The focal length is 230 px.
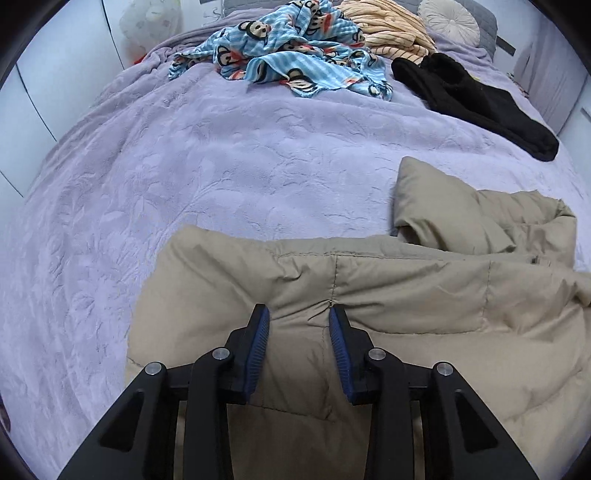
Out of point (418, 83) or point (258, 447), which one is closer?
point (258, 447)

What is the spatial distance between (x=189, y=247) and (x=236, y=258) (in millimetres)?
38

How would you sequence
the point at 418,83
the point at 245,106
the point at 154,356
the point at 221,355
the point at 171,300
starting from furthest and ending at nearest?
the point at 418,83 > the point at 245,106 > the point at 171,300 > the point at 154,356 > the point at 221,355

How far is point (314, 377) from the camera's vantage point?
0.103 m

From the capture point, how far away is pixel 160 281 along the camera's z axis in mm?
137

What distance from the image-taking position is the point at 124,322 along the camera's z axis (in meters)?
0.139

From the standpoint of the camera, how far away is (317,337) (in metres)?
0.116

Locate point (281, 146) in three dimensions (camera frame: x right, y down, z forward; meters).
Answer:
(-0.016, -0.107, 0.211)

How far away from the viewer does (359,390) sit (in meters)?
0.064

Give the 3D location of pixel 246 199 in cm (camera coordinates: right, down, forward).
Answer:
(-4.3, -4.5, 18.8)

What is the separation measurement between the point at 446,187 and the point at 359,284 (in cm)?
10.4

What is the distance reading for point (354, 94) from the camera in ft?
0.842

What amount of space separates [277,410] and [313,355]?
3.7cm

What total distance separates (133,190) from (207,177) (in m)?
0.098

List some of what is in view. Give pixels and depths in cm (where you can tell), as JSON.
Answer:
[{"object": "striped yellow garment", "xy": [388, 26]}, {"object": "round cushion", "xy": [447, 22]}, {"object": "blue monkey-print garment", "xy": [296, 48]}, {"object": "black garment", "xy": [472, 100]}, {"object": "purple bedspread", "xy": [184, 165], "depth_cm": 21.5}, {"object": "beige puffer jacket", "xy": [406, 295], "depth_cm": 11.0}]

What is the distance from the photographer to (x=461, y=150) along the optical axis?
229 mm

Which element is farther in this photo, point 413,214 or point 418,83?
point 418,83

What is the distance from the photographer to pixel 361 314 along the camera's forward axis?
11.7 cm
